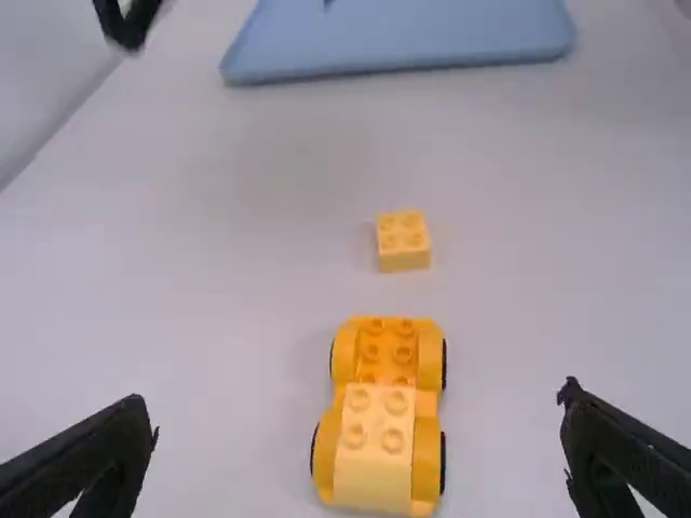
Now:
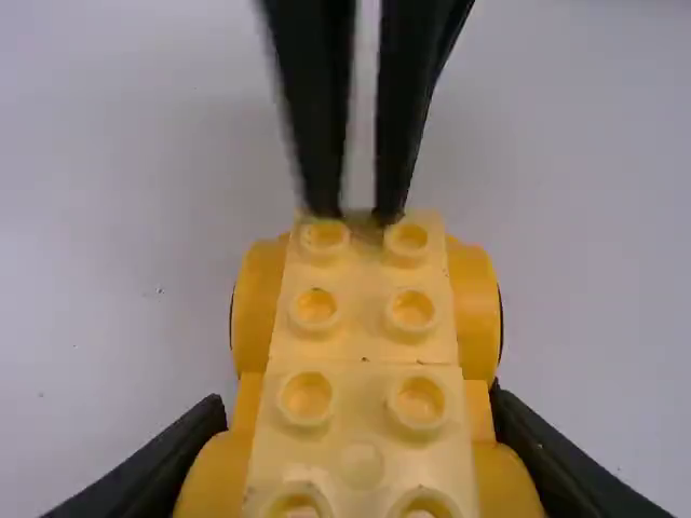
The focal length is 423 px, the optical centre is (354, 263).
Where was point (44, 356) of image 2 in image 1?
[231, 375]
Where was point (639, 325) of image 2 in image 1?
[514, 363]
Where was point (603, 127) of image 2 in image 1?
[528, 236]
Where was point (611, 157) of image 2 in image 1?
[527, 258]
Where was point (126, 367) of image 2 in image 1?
[267, 380]
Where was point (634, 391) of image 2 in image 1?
[502, 396]
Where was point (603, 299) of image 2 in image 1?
[498, 349]
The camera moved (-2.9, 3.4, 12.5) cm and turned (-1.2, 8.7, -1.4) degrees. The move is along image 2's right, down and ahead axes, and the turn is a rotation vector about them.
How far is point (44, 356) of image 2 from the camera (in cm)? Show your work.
In image 1: (231, 375)
Lens distortion: small
Corrected for the turn = (231, 375) rotated by (1.2, -8.7, 1.4) degrees = (156, 368)
Shift in x = 156 - 44 = 112 px
Pixels from centre = 156 - 354 = -198 px
Depth = (focal length × move right - pixels from centre × move ahead) / shift = (423 × (-2.9) - (-198) × 12.5) / 112 = (-1226.7 - (-2475)) / 112 = 1248.3 / 112 = 11.1 cm
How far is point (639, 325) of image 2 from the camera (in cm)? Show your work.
In image 1: (514, 363)
Lens distortion: small
Corrected for the turn = (514, 363) rotated by (1.2, -8.7, 1.4) degrees = (441, 353)
Shift in x = 441 - 639 = -198 px
Pixels from centre = 441 - 354 = 87 px
Depth = (focal length × move right - pixels from centre × move ahead) / shift = (423 × (-2.9) - 87 × 12.5) / (-198) = (-1226.7 - 1087.5) / (-198) = -2314.2 / (-198) = 11.7 cm
